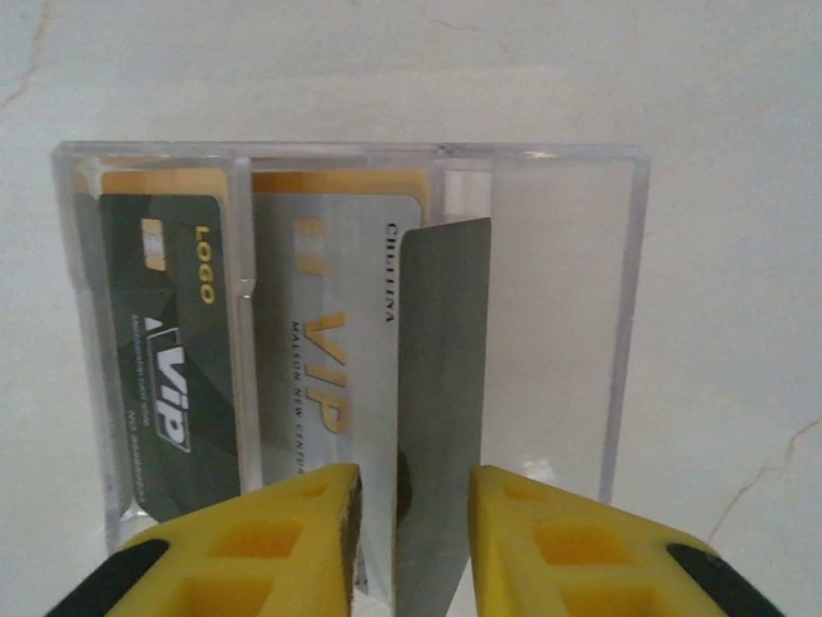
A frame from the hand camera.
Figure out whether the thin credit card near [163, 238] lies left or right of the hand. left
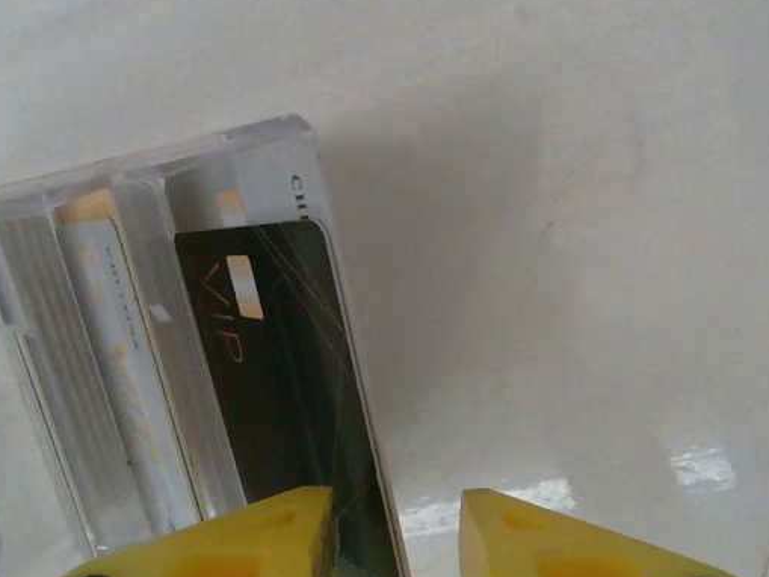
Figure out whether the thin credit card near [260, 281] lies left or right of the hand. left
